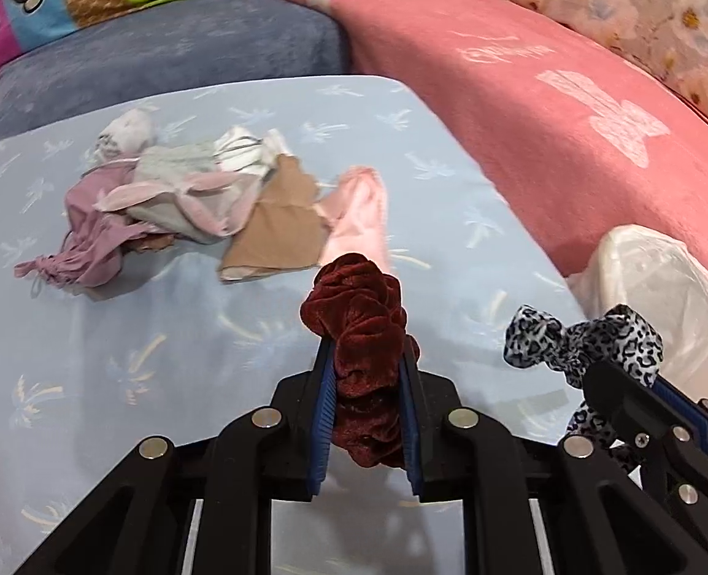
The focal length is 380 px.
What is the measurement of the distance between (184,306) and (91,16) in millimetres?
816

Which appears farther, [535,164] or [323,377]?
[535,164]

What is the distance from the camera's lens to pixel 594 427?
115 millimetres

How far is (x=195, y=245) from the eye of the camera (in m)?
0.272

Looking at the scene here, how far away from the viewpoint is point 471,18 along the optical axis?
596 mm

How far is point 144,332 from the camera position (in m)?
0.229

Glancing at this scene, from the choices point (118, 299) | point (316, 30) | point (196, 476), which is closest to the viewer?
point (196, 476)

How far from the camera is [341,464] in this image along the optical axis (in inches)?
7.97

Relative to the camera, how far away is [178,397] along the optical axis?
0.211 metres

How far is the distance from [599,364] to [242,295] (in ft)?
0.715

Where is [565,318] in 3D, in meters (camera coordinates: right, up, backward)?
(0.172, -0.029, -0.274)

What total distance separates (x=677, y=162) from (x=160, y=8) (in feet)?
3.588

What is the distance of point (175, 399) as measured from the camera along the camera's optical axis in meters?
0.209

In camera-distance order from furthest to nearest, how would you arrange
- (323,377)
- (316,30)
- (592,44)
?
1. (592,44)
2. (316,30)
3. (323,377)

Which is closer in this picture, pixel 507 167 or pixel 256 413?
pixel 256 413

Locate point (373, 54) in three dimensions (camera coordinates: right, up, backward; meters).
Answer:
(0.033, 0.418, -0.587)

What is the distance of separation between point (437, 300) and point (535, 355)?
13.9 cm

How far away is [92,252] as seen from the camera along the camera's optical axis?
212 millimetres

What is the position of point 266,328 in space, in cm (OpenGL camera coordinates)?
(-5.8, -2.8, -24.4)

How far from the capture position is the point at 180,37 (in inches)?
20.59

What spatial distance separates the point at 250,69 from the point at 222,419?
0.587 metres

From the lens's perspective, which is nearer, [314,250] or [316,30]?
[314,250]

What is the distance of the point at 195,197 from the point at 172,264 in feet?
0.182
